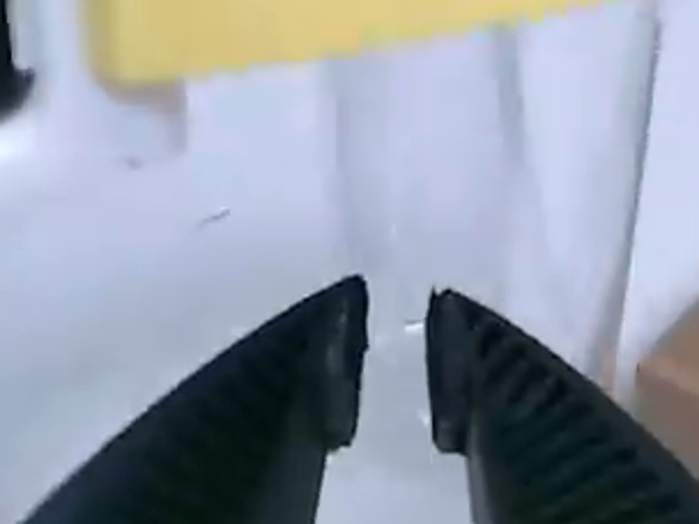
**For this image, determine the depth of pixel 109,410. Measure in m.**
0.339 m

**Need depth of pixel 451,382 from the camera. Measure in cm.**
12.5 cm

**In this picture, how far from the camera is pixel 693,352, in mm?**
243 mm

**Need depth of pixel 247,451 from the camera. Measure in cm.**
10.8 cm

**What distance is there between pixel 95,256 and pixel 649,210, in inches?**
8.5 in

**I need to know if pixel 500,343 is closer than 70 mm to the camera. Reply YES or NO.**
NO

